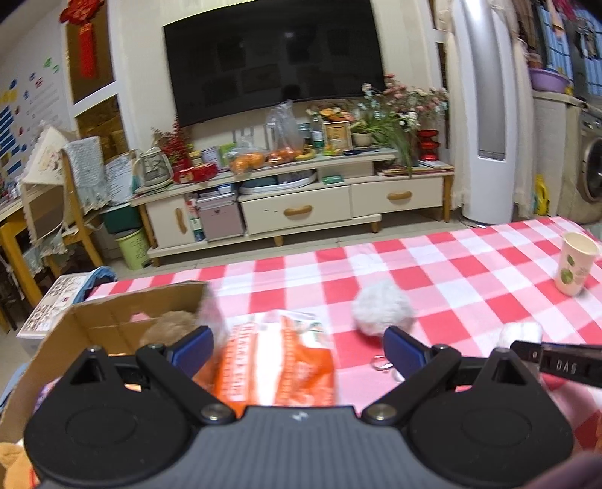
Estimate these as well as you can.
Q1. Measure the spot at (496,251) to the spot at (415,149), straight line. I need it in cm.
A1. About 109 cm.

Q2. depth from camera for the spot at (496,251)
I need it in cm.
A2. It's 39 cm away.

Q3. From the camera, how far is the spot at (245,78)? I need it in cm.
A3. That's 117 cm.

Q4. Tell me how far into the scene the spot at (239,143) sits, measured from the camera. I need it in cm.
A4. Roughly 133 cm.

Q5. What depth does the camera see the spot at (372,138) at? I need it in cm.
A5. About 128 cm.

